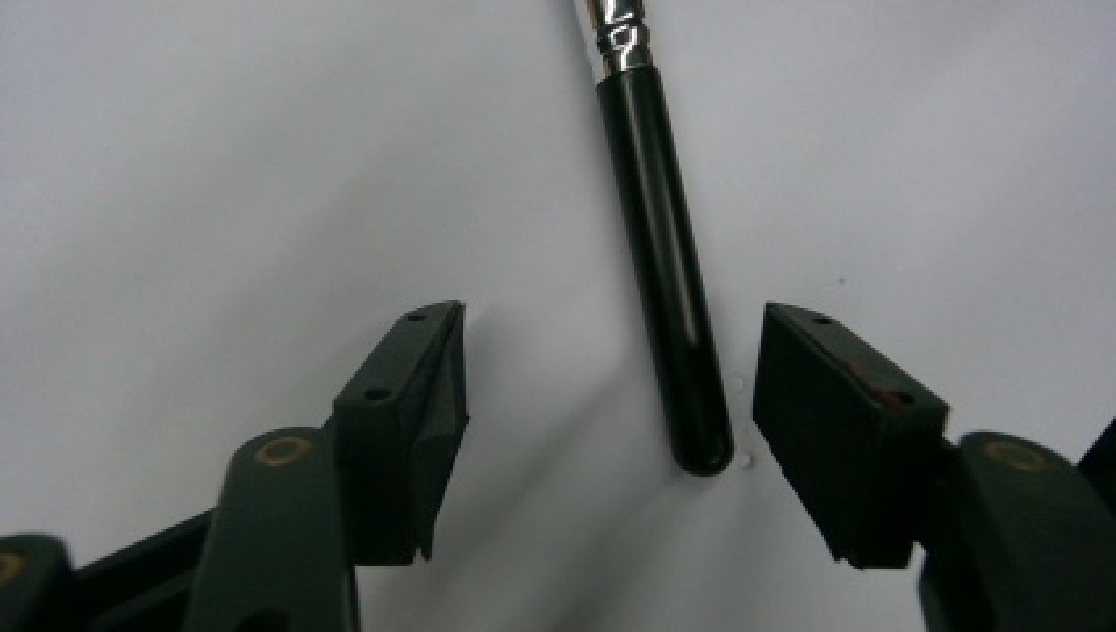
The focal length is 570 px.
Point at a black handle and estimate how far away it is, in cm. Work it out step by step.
Position in the image: (630, 93)
Opposite edges: (626, 71), (710, 476)
Span in pixels = √((710 - 626)² + (476 - 71)²) = 414 px
Real span ≈ 7.4 cm
Distance = focal length × real span / span in pixels = 570 × 7.4 / 414 = 10.2 cm
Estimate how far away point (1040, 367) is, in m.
0.12
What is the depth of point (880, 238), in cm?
11.6
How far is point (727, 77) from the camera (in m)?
0.11
